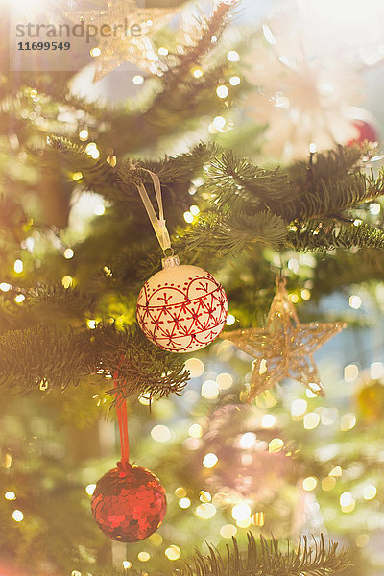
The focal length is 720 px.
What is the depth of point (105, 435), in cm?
85.4
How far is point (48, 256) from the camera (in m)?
0.71
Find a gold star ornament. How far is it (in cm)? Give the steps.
Location: (283, 346)
Opposite edges: (251, 398), (298, 319)
Span in the image = √((298 − 251)² + (398 − 319)²) = 92 px
Physical span ≈ 8.6 cm
Depth = focal length × physical span / span in the image = 720 × 8.6 / 92 = 67.3 cm
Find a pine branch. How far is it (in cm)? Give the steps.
Location: (231, 233)
Opposite edges: (174, 242), (286, 227)
Span in the image = √((286 − 174)² + (242 − 227)²) = 113 px
Physical span ≈ 8.9 cm
Depth = focal length × physical span / span in the image = 720 × 8.9 / 113 = 56.7 cm
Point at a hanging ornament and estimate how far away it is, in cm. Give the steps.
Location: (179, 295)
Opposite edges: (150, 172), (194, 348)
Span in the image = √((194 − 150)² + (348 − 172)²) = 181 px
Physical span ≈ 13.8 cm
Depth = focal length × physical span / span in the image = 720 × 13.8 / 181 = 54.9 cm
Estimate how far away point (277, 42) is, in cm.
79.7
